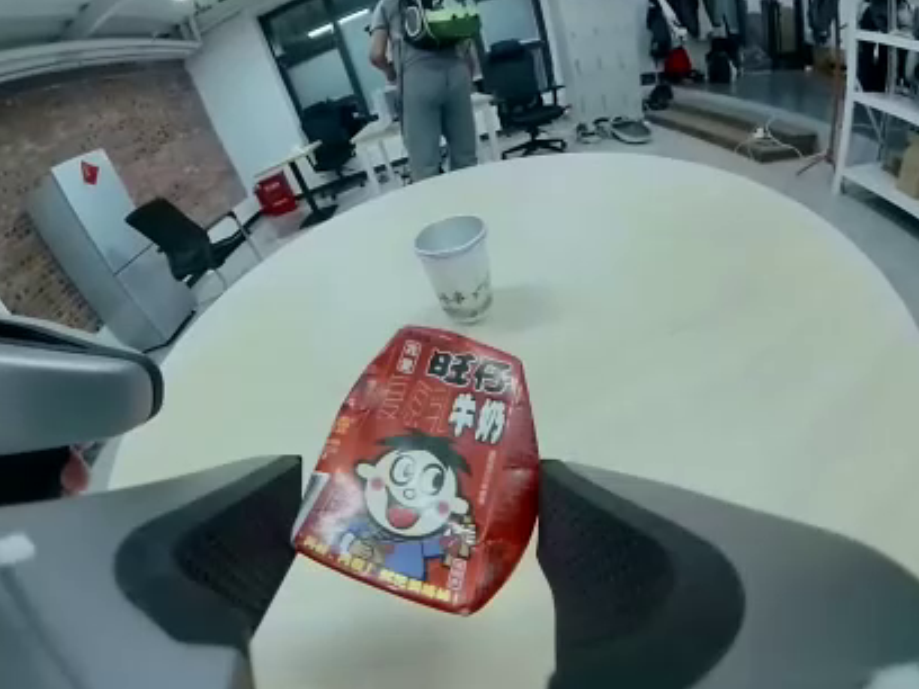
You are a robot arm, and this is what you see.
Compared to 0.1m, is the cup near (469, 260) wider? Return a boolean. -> False
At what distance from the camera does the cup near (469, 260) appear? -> Around 293mm.
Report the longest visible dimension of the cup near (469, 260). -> Around 103mm.
